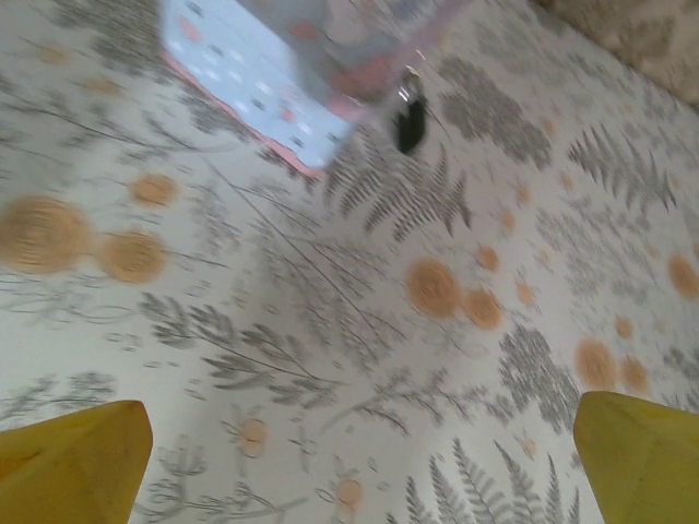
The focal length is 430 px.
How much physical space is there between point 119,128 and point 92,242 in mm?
68

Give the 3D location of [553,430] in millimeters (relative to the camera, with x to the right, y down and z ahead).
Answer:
(132, 111, 280)

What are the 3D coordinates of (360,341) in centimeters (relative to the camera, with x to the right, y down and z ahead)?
(0.4, 4.5, 24.5)

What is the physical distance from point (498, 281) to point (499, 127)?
0.145m

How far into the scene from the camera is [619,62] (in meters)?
0.503

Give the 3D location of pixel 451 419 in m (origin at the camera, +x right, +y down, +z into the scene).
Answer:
(0.058, 0.093, 0.252)

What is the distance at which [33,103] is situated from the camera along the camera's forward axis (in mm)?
216

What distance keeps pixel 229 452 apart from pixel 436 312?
0.146m

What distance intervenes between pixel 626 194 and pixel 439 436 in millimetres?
320

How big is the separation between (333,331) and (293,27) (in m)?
0.158

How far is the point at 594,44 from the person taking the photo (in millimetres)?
493

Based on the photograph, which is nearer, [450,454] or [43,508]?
[43,508]

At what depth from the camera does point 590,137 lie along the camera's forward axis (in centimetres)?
42.0

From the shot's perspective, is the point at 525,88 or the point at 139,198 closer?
the point at 139,198

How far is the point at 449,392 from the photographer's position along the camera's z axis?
0.258m

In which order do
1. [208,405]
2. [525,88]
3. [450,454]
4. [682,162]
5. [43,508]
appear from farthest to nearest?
[682,162] > [525,88] > [450,454] > [208,405] > [43,508]

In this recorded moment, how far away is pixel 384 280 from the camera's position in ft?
0.873

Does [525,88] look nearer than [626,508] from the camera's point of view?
No

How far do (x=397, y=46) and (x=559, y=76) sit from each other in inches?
11.37

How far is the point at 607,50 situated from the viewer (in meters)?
0.503

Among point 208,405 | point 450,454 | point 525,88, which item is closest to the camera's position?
point 208,405

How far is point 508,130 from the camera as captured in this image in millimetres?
369

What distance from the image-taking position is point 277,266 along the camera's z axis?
240 mm
